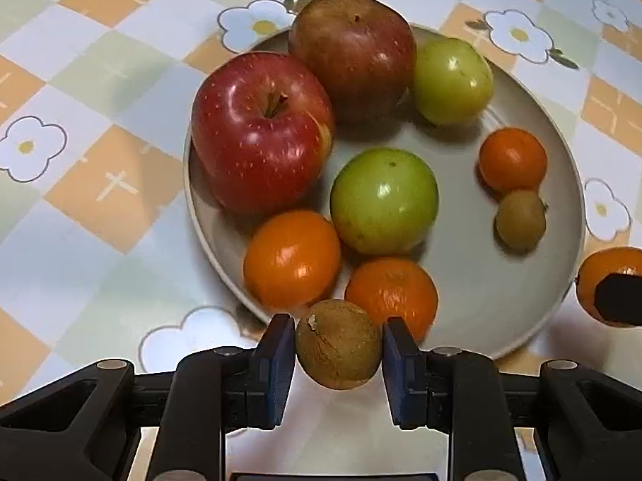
closest to lens, the beige plate seen at (496, 298) or the small brown fruit seen at (336, 342): small brown fruit
measured depth of the dark red apple seen at (261, 109) (metres): 0.205
the dark red apple seen at (261, 109) breadth (metres): 0.058
